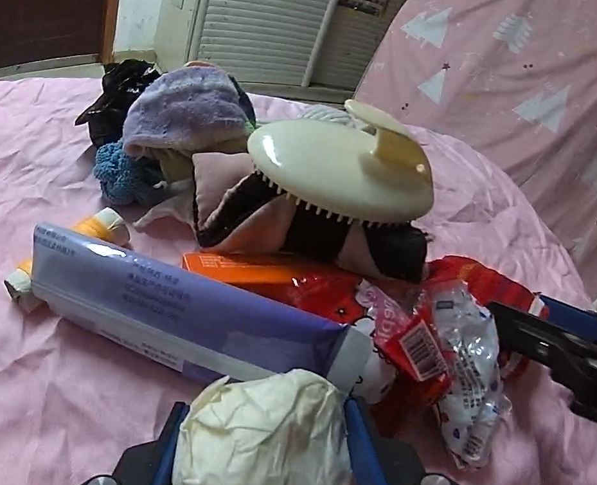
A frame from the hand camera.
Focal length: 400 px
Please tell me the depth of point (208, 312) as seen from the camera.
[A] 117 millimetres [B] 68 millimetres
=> [A] 117 millimetres
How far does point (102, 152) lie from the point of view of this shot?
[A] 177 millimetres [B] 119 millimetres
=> [A] 177 millimetres
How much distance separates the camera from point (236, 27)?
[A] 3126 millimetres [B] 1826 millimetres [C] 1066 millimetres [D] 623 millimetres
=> [B] 1826 millimetres
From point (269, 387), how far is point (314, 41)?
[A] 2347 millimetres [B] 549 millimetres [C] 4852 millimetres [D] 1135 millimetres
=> [A] 2347 millimetres
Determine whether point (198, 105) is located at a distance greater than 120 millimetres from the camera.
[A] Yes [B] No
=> [A] Yes
